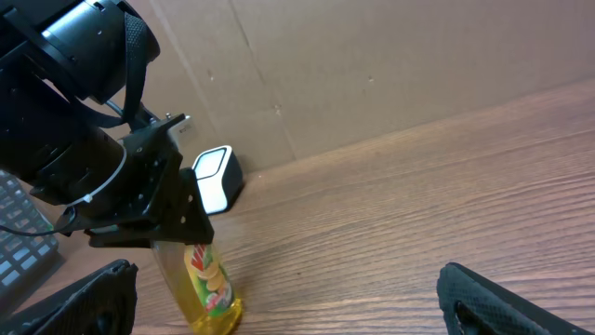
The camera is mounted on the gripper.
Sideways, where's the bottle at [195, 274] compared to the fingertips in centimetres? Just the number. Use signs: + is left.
9.4

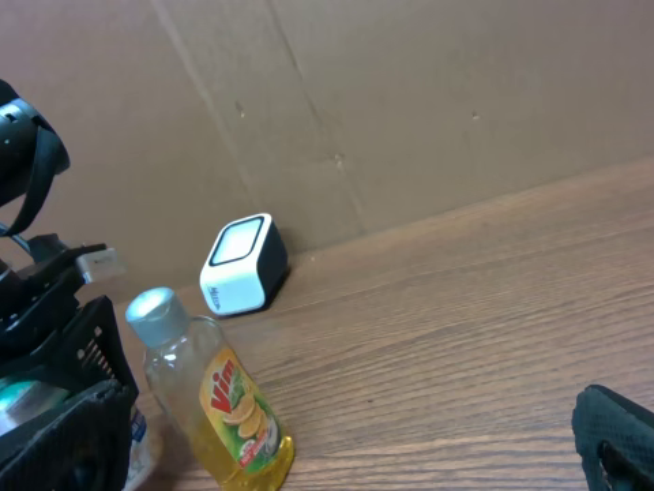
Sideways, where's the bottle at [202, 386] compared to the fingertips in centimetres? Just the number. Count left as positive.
10.3

